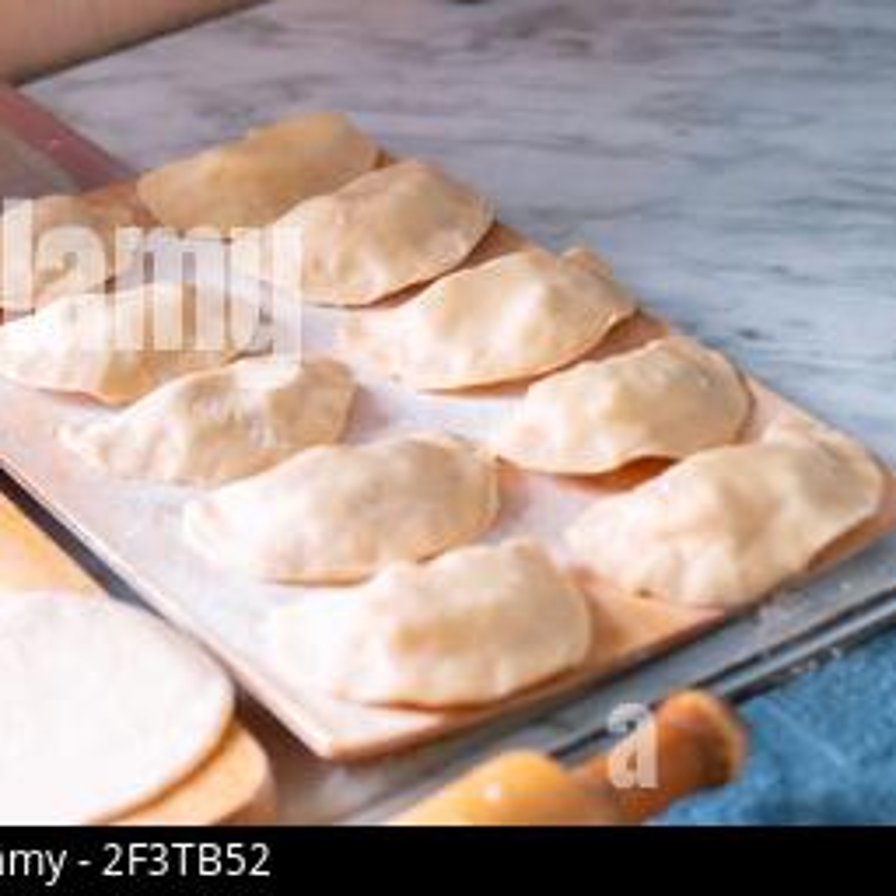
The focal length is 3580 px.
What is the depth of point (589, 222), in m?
1.578
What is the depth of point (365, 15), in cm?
178.3
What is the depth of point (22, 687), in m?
1.277
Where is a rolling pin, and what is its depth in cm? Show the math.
Location: (603, 778)
Opposite edges: (393, 824), (743, 740)
Size in pixels = √((743 - 393)² + (824 - 740)²) = 360 px
Physical size ≈ 11.9 cm
Distance from the camera = focal length × physical size / size in pixels = 3580 × 11.9 / 360 = 118.3 cm
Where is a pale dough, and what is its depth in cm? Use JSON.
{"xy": [26, 712], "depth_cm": 126.8}
